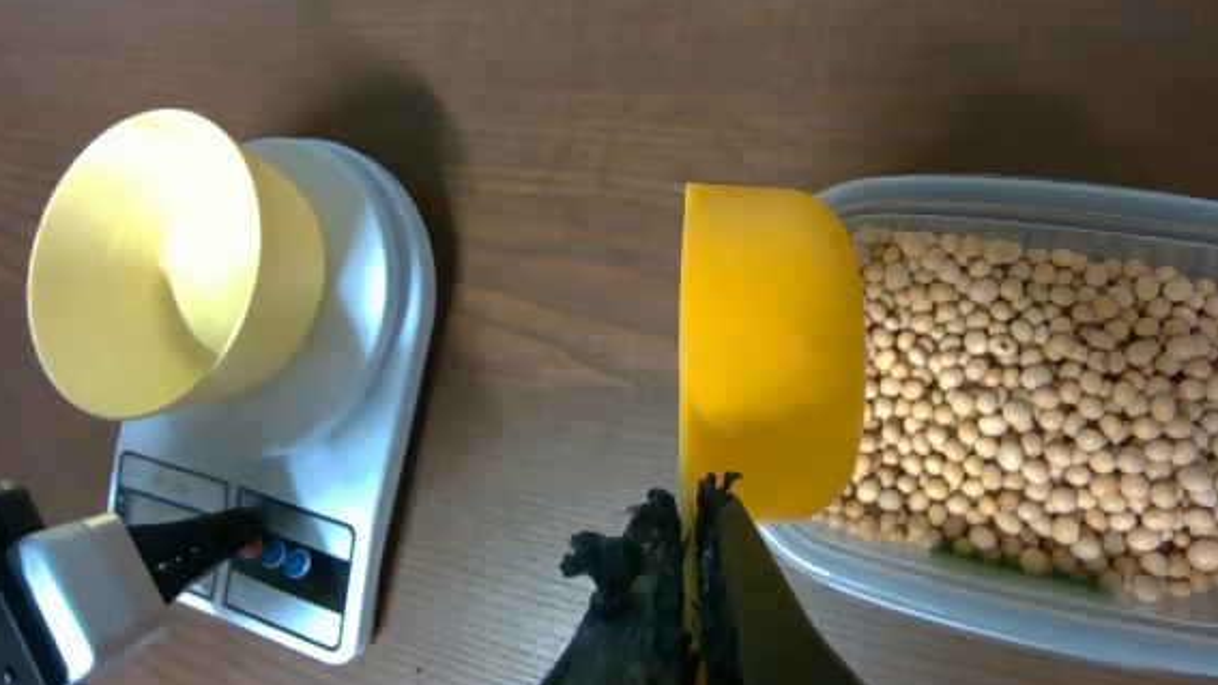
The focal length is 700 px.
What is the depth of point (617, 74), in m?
0.309
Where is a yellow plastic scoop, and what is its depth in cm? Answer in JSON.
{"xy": [772, 327], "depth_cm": 12.1}
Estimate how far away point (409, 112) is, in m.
0.339
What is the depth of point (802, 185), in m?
0.278
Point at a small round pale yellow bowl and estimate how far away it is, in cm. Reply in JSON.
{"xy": [181, 254], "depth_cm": 31.1}
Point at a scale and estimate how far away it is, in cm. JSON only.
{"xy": [291, 449], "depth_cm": 29.7}
